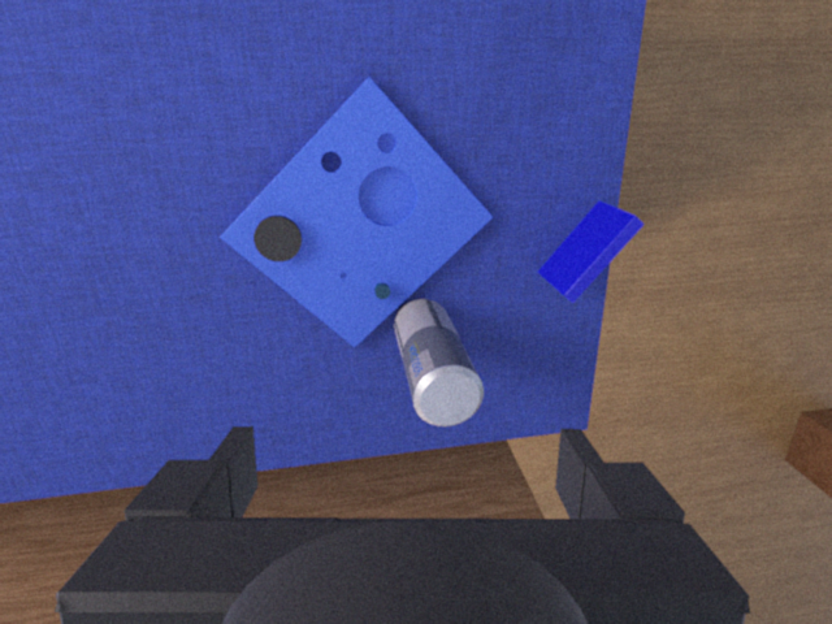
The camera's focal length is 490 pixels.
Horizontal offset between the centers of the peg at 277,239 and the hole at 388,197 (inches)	3.9
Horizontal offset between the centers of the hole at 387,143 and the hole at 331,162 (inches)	1.9
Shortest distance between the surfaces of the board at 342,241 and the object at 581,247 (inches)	2.9
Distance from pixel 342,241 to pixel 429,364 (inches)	5.6
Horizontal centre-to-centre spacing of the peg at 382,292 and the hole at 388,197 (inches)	3.3
